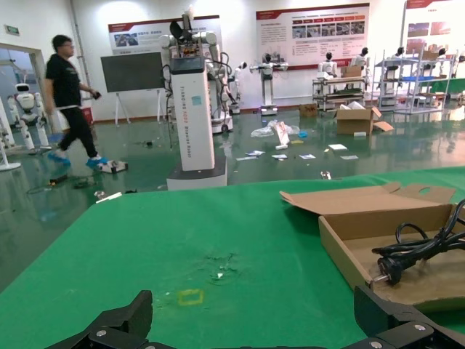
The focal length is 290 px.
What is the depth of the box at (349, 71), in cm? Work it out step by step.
Real size ≈ 39.4 cm
Endpoints: (341, 71), (361, 71)
Size in the image = 361 - 341 = 20 px
Distance from the camera = focal length · real size / size in the image = 290 · 39.4 / 20 = 571.3 cm
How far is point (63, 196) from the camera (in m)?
2.983
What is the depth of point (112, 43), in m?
6.260
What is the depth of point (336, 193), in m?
0.693
